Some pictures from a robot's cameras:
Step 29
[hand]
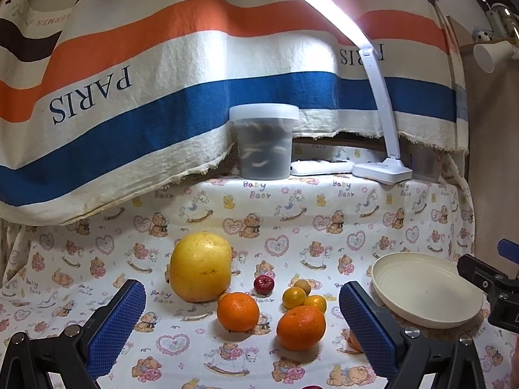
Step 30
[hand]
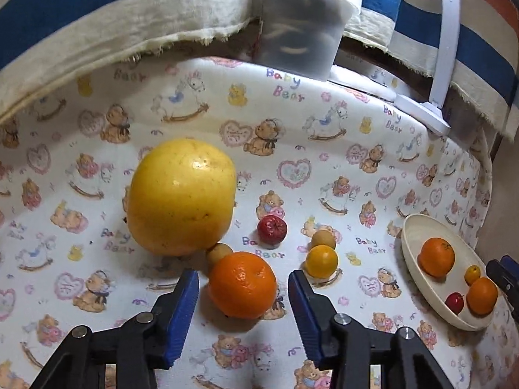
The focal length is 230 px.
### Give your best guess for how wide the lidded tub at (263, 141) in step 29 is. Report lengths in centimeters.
8.1

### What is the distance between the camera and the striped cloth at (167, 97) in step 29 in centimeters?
24.5

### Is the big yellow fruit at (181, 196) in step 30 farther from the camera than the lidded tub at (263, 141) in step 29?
No

